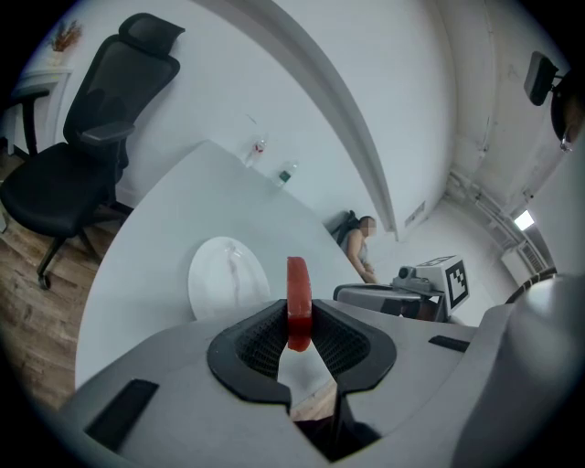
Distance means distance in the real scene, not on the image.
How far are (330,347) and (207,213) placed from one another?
11.50 inches

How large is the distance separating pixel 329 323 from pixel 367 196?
1612 mm

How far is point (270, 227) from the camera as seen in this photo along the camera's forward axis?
41.3 centimetres

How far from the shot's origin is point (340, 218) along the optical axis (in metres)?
1.511

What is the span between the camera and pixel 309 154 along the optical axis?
878 millimetres

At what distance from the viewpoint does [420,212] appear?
205.6 cm

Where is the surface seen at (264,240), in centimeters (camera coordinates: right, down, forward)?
(-7.5, 1.9, 33.8)

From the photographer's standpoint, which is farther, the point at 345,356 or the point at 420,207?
the point at 420,207

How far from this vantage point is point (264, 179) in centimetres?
80.1

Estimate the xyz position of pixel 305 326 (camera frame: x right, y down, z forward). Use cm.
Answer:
(0.8, 6.8, 8.9)

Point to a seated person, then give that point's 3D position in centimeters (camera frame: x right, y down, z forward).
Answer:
[359,242], at (62.8, 9.2, 126.4)

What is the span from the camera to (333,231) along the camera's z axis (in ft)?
4.626

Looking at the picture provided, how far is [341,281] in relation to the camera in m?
0.522

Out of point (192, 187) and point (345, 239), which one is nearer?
point (192, 187)

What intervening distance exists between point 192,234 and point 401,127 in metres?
1.431

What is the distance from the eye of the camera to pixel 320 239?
725 millimetres

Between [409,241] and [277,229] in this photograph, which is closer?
[277,229]

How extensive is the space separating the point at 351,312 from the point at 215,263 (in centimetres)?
19.0
